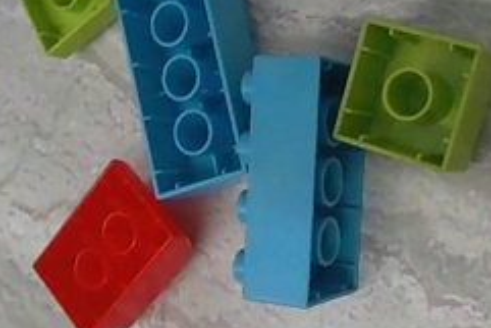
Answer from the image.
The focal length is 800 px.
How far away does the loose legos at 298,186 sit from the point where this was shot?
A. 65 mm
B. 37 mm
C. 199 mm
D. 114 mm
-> C
